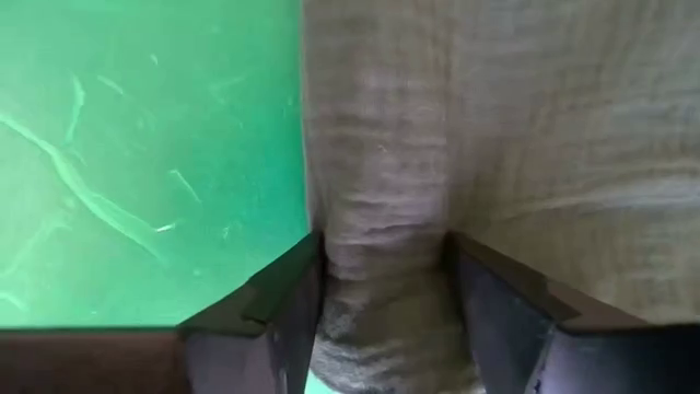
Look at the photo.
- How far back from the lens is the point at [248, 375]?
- 2.0 inches.
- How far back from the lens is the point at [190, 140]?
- 3.8 inches.
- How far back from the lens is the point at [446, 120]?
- 4.0 inches.
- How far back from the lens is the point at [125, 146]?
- 3.8 inches.
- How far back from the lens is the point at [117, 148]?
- 3.8 inches.
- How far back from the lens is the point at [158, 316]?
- 4.4 inches.
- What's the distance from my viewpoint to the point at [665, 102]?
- 3.9 inches.
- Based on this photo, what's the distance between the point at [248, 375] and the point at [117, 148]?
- 3.0 inches.
